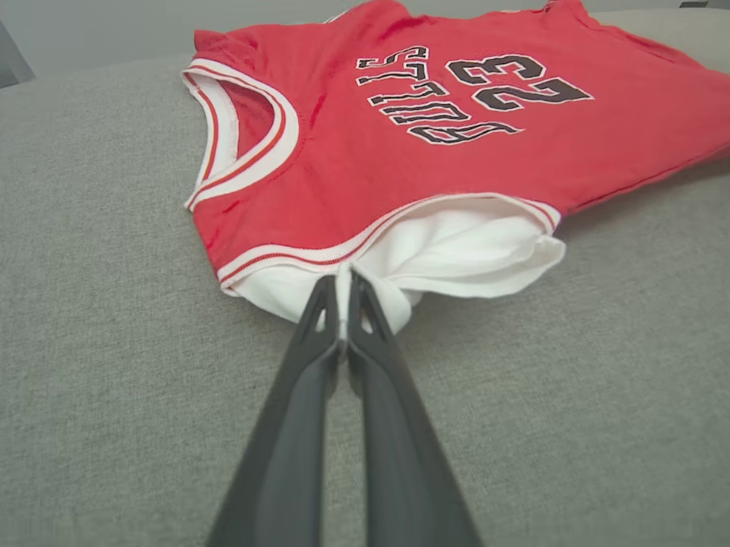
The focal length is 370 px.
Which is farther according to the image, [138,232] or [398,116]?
[398,116]

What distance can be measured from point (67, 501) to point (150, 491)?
35 millimetres

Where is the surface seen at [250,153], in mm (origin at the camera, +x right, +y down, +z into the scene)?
(-74, -78, 231)

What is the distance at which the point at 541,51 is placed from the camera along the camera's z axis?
1.121ft

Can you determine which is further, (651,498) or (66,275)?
(66,275)

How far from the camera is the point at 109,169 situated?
233 mm

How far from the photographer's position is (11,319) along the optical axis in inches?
6.78

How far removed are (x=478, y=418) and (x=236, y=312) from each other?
0.124 meters

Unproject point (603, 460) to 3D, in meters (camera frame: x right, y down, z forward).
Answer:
(0.104, 0.082, 0.171)

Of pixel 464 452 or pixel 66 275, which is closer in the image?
pixel 464 452

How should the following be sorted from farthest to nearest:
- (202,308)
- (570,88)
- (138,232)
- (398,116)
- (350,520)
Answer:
1. (570,88)
2. (398,116)
3. (138,232)
4. (202,308)
5. (350,520)

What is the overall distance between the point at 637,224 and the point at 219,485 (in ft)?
0.871

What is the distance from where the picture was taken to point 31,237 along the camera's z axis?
7.86 inches

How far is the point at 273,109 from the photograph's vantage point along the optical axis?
0.259 meters

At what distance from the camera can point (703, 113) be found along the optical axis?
28.6cm

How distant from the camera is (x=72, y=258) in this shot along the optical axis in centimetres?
19.3

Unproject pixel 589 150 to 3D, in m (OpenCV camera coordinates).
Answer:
(0.148, -0.082, 0.255)

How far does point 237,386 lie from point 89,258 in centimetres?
11.8

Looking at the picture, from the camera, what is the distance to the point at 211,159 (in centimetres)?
23.5

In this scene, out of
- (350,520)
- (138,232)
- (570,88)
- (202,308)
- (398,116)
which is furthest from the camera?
(570,88)

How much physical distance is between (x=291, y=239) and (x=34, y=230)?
0.163m

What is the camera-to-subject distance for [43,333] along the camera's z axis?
17.0 centimetres

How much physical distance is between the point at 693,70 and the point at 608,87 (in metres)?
0.099
